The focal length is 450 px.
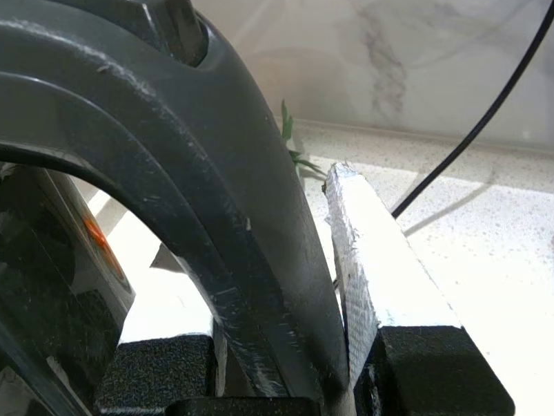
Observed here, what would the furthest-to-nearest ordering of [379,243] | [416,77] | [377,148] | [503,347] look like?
[377,148] → [416,77] → [503,347] → [379,243]

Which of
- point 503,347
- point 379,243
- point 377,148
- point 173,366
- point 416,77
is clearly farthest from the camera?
point 377,148

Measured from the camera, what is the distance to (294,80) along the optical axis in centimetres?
54.8

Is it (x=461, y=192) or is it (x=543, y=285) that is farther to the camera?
(x=461, y=192)

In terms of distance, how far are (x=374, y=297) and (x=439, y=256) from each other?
425 mm

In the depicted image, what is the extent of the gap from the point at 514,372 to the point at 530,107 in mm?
262

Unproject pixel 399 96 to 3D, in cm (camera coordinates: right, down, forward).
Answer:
(13.9, -12.9, 52.7)

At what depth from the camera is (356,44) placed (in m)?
0.492

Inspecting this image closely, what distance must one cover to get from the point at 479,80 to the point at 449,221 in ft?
0.505

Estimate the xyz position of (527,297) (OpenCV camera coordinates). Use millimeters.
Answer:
(235, 85, 442)

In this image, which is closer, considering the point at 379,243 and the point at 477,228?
the point at 379,243

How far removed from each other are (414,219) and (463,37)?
0.643 ft

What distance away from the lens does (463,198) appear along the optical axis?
541 mm

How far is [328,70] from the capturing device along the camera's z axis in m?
0.524

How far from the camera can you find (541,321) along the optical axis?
0.423m

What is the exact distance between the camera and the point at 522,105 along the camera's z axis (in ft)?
1.568

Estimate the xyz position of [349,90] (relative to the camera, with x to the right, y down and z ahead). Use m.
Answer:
(0.084, -0.139, 0.536)

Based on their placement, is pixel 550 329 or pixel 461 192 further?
pixel 461 192

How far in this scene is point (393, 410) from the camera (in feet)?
0.238

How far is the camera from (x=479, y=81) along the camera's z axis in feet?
1.613

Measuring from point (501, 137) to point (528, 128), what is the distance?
2.8 cm

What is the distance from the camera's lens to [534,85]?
458 millimetres
